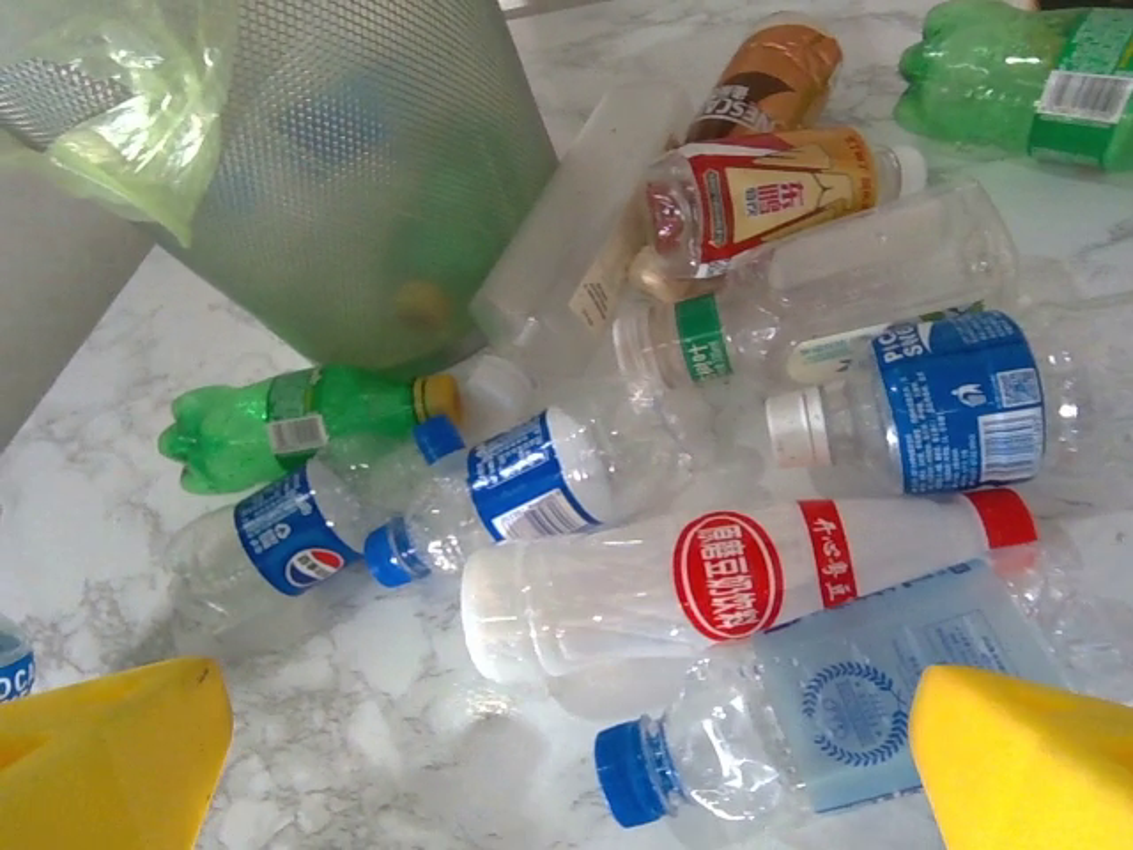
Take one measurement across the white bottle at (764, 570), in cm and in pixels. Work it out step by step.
Actual span ≈ 20.2 cm
Opposite edges: (465, 625), (1032, 521)
Span in the image = sqrt((1032 - 465)^2 + (625 - 521)^2) = 576 px
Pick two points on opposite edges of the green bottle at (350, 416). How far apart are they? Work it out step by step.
Actual span ≈ 16.6 cm
Opposite edges: (160, 449), (460, 398)
Span in the image = sqrt((460 - 160)^2 + (449 - 398)^2) = 304 px
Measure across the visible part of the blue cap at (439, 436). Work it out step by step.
Actual span ≈ 2.1 cm
Opposite edges: (418, 448), (455, 428)
Span in the image = sqrt((455 - 418)^2 + (448 - 428)^2) = 42 px
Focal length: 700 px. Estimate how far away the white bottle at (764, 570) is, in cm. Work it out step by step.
Depth = focal length * actual span / span in the image = 700 * 20.2 / 576 = 24.5 cm
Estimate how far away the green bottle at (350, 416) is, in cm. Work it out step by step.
Depth = focal length * actual span / span in the image = 700 * 16.6 / 304 = 38.2 cm
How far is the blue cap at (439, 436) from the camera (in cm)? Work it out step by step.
Depth = focal length * actual span / span in the image = 700 * 2.1 / 42 = 35.0 cm
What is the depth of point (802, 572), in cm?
23.8
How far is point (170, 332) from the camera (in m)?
0.561
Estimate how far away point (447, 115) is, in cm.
31.6
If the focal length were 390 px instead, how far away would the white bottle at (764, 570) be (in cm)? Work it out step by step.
Depth = focal length * actual span / span in the image = 390 * 20.2 / 576 = 13.7 cm
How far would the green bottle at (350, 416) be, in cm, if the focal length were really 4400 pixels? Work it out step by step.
Depth = focal length * actual span / span in the image = 4400 * 16.6 / 304 = 240.3 cm
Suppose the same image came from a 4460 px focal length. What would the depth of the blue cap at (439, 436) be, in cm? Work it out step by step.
Depth = focal length * actual span / span in the image = 4460 * 2.1 / 42 = 223.0 cm
